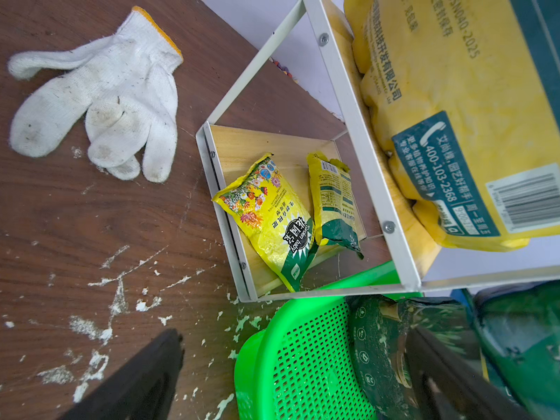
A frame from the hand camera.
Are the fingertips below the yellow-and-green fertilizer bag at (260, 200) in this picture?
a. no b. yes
b
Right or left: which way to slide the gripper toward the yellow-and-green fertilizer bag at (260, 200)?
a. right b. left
b
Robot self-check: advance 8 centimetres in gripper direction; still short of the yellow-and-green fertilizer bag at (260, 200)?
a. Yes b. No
a
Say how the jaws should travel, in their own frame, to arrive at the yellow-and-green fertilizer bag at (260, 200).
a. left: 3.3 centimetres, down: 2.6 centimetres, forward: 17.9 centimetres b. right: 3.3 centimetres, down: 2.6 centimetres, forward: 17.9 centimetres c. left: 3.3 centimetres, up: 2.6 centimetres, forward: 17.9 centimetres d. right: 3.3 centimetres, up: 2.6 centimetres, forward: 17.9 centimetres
a
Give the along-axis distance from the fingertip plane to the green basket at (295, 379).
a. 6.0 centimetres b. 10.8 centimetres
b
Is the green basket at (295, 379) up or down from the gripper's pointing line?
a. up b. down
b
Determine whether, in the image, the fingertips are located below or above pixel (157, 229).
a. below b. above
a
